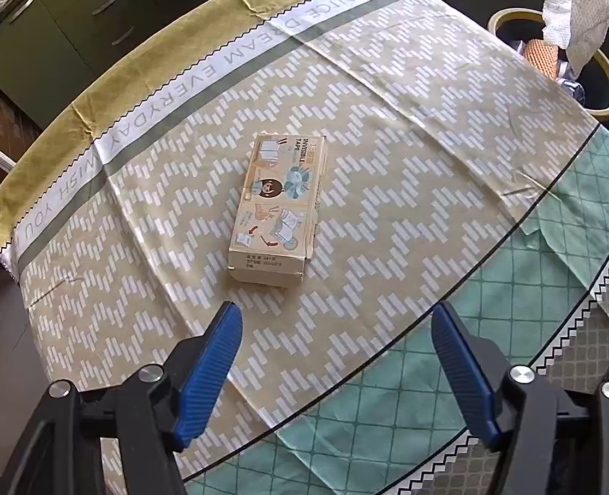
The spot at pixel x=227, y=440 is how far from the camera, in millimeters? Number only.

211

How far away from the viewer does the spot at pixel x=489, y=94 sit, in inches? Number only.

10.2

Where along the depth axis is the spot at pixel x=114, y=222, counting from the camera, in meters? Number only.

0.280

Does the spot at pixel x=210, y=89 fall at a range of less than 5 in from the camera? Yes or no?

No

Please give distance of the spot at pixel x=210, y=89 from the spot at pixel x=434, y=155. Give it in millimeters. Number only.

229

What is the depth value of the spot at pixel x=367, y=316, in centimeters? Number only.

22.2

